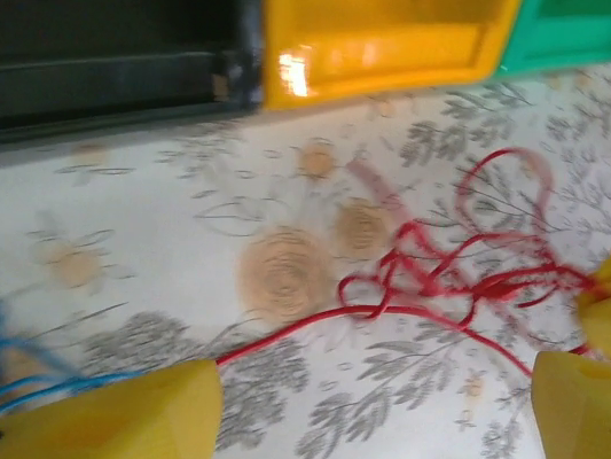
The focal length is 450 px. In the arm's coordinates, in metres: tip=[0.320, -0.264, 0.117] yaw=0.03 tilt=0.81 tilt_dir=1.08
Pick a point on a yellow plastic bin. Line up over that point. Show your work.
Yellow plastic bin: pixel (368, 15)
Going straight down, the gripper lands at: (260, 351)
Offset right in the picture ≈ 0.047 m
Offset up in the picture ≈ 0.165 m
Picture right, in the arm's axes = (cos(yaw), sin(yaw)) = (cos(0.03), sin(0.03)) = (1.000, 0.030)
Picture up, in the arm's axes = (-sin(yaw), cos(yaw)) = (-0.030, 1.000)
Move = offset right × picture right + offset up × picture up = 0.047 × (1.000, 0.030) + 0.165 × (-0.030, 1.000) = (0.042, 0.166) m
New position = tip + move = (0.320, -0.264) + (0.042, 0.166) = (0.362, -0.098) m
Length of the move = √(0.042² + 0.166²) = 0.171 m
Lined up already (within 0.02 m)? 0.171 ≥ 0.02, so no
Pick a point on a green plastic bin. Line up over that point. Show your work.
Green plastic bin: pixel (589, 21)
Going straight down, the gripper lands at: (260, 351)
Offset right in the picture ≈ 0.161 m
Offset up in the picture ≈ 0.168 m
Picture right, in the arm's axes = (cos(yaw), sin(yaw)) = (cos(0.03), sin(0.03)) = (1.000, 0.030)
Picture up, in the arm's axes = (-sin(yaw), cos(yaw)) = (-0.030, 1.000)
Move = offset right × picture right + offset up × picture up = 0.161 × (1.000, 0.030) + 0.168 × (-0.030, 1.000) = (0.156, 0.173) m
New position = tip + move = (0.320, -0.264) + (0.156, 0.173) = (0.476, -0.091) m
Length of the move = √(0.156² + 0.173²) = 0.233 m
Lined up already (within 0.02 m)? 0.233 ≥ 0.02, so no
